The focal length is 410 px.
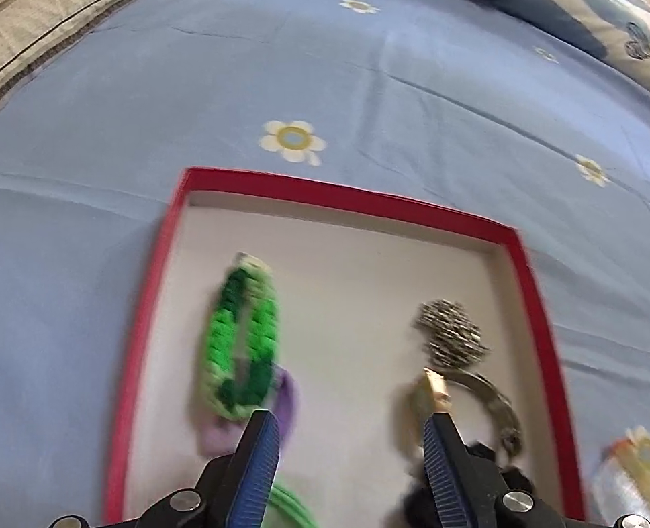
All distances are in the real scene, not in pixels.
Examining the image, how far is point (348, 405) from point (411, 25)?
482 mm

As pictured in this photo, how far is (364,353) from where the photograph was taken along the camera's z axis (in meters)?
0.20

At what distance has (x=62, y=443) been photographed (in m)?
0.14

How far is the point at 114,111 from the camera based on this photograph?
0.908 ft

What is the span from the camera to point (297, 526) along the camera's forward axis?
146 mm

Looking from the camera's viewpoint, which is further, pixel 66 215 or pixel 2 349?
pixel 66 215

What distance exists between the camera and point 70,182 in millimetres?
231

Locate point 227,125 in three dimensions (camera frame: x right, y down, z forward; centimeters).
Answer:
(-7.1, -10.2, 28.5)

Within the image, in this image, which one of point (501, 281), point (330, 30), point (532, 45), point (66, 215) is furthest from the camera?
point (532, 45)

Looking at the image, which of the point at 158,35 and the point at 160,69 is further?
the point at 158,35

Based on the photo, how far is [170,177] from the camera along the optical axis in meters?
0.25

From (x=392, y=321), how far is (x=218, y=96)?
22.1 cm

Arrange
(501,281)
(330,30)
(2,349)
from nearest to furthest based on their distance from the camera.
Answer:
(2,349)
(501,281)
(330,30)

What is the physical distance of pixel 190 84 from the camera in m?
0.31

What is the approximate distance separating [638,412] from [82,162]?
42.6 cm

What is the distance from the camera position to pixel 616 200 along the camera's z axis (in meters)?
0.35

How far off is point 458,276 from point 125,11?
46.4cm

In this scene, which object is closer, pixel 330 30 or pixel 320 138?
pixel 320 138

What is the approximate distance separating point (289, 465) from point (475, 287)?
156 mm

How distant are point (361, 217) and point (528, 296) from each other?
0.372 ft

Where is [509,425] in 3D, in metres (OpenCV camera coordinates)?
(0.096, 0.082, 0.187)

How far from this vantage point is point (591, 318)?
257 millimetres

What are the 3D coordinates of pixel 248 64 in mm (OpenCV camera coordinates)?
(-70, -181, 339)
